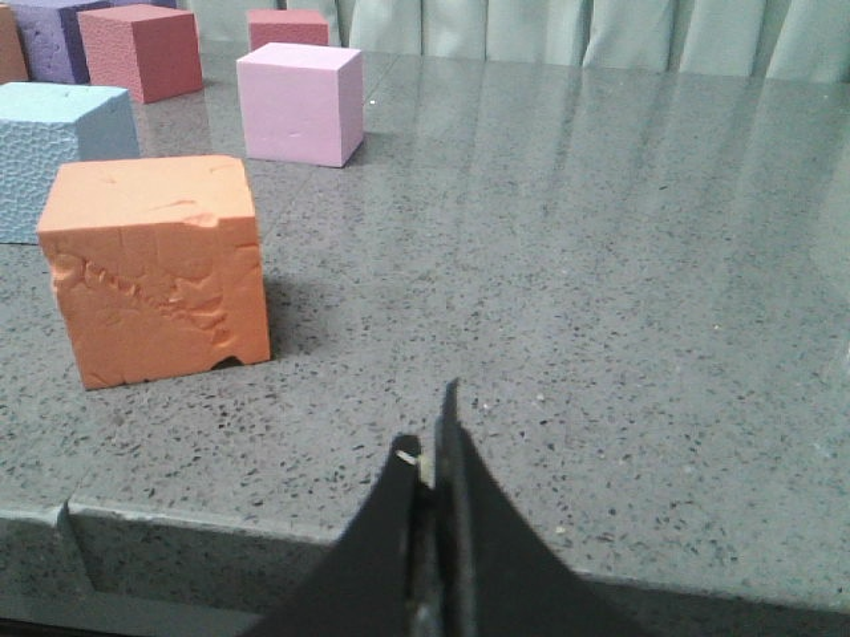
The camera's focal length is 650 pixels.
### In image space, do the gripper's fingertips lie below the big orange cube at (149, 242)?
Yep

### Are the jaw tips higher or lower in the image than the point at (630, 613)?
Higher

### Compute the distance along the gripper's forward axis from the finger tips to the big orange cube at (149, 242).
0.101 m

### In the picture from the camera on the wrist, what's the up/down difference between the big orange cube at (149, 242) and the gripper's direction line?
0.016 m up

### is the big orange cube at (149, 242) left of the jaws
Yep

